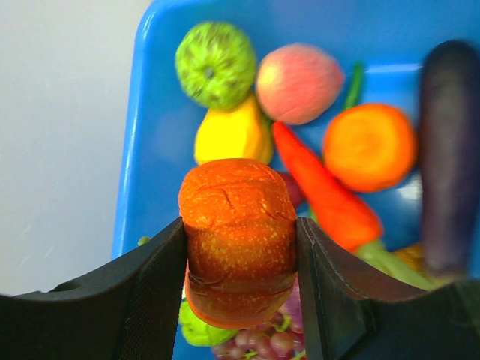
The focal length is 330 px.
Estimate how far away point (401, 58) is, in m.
0.28
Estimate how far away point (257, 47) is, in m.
0.29
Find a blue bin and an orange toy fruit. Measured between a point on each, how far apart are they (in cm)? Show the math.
Blue bin: at (383, 33), depth ≈ 24.6 cm
Orange toy fruit: at (370, 145), depth ≈ 24.6 cm
Difference across the image ≈ 8.7 cm
Depth difference = 24.6 − 24.6 = 0.0 cm
Straight-line distance = √(difference across the image² + depth difference²) = √(8.7² + 0.0²) = 8.7 cm
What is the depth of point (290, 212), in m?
0.14
